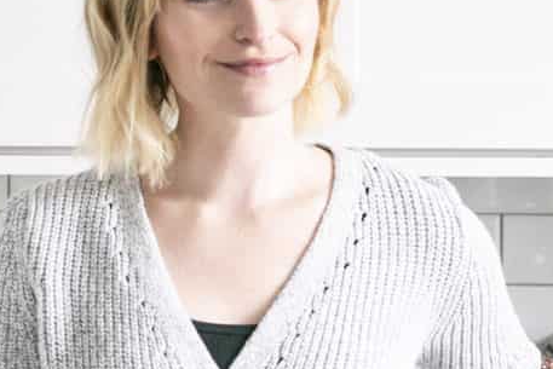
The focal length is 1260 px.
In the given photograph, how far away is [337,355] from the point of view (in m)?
1.04

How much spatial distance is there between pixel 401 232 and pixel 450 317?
0.09 meters

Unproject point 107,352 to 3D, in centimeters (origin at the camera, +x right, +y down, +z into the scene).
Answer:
(-14, 14, 102)

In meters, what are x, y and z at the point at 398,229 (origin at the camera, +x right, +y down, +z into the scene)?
(0.11, 0.04, 1.09)

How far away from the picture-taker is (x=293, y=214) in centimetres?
109

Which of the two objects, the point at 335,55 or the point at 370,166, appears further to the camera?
the point at 335,55

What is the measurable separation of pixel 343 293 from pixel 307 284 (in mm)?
32

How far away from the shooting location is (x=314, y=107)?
1.17m

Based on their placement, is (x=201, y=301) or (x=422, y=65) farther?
(x=422, y=65)

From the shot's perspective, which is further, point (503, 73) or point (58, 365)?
point (503, 73)

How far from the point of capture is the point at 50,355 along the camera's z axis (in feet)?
3.37

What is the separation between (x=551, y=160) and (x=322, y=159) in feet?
1.51

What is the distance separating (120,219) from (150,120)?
9cm

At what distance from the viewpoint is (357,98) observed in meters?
1.49

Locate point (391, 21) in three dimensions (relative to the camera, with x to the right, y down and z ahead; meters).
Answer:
(0.14, -0.19, 1.49)

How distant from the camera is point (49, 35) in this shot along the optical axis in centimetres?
148

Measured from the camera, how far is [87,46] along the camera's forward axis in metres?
1.47

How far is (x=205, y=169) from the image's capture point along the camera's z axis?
109 cm

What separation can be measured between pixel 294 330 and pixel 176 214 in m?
0.15

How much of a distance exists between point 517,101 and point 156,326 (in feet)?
2.11

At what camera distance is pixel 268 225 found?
1087 mm
